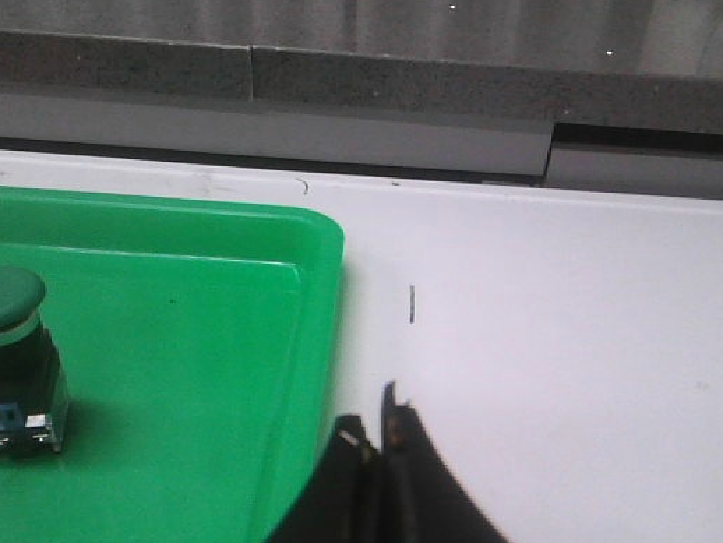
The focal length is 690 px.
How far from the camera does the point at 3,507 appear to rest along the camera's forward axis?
10.56 inches

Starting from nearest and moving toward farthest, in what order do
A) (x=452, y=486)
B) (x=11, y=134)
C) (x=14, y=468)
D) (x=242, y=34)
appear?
1. (x=452, y=486)
2. (x=14, y=468)
3. (x=242, y=34)
4. (x=11, y=134)

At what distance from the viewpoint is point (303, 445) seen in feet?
0.89

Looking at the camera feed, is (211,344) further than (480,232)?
No

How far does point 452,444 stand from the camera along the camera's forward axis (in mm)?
312

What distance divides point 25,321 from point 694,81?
444 millimetres

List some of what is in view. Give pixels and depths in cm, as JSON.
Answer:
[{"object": "green button", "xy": [0, 359], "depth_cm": 26.1}, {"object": "green tray", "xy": [321, 258], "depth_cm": 38.5}]

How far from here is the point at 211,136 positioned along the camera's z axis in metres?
0.54

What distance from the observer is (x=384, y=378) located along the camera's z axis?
34.6 centimetres

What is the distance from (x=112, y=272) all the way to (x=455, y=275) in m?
0.21

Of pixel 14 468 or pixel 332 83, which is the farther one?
pixel 332 83

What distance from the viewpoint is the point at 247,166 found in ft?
1.81

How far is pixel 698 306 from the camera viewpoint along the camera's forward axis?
414mm

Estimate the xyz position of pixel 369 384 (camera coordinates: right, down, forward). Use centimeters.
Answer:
(0.4, 5.6, 34.2)

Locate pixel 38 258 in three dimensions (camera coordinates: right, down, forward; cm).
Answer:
(-19.4, -0.7, 41.7)

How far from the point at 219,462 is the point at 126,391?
65 mm

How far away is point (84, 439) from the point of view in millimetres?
300

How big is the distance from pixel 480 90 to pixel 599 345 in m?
0.21
